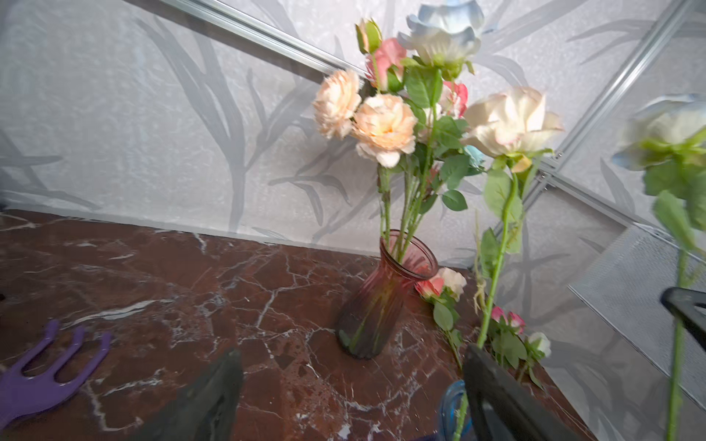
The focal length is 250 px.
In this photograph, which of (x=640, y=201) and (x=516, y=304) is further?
(x=516, y=304)

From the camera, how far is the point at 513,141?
203 mm

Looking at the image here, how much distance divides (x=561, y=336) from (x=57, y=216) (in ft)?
3.795

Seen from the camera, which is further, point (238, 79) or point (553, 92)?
point (553, 92)

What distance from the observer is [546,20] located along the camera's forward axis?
1.686 ft

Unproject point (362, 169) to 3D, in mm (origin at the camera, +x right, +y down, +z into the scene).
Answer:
(26, -114, 605)

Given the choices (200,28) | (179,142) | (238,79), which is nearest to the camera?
(200,28)

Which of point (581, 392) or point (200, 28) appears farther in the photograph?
point (581, 392)

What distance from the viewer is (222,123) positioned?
47.2 centimetres

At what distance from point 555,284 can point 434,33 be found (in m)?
0.751

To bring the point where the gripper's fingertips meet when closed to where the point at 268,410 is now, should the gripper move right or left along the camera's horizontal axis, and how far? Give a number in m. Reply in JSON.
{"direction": "left", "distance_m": 0.116}

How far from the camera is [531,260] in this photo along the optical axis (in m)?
0.760

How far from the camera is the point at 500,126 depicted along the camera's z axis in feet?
0.656

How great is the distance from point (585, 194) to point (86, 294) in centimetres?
106.4

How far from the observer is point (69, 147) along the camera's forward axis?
0.429m

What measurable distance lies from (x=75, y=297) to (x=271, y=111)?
0.410 meters

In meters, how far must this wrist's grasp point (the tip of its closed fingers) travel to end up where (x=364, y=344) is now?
0.373

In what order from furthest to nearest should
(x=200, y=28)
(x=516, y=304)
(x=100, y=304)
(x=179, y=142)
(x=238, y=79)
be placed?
(x=516, y=304) → (x=179, y=142) → (x=238, y=79) → (x=200, y=28) → (x=100, y=304)

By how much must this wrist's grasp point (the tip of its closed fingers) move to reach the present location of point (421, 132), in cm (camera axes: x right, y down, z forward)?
(8.9, -15.5, 22.0)

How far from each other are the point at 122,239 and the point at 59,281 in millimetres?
106

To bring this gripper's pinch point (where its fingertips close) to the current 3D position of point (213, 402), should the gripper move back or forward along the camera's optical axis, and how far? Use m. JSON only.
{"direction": "back", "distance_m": 0.018}

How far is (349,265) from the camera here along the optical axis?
64.6 centimetres

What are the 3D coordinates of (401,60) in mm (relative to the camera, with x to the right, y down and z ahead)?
(59, -176, 292)

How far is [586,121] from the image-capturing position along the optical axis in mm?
662

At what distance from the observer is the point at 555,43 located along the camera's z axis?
0.545 metres

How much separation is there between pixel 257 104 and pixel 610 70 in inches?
33.21

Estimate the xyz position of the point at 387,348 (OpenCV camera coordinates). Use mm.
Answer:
(73, 243, 497)
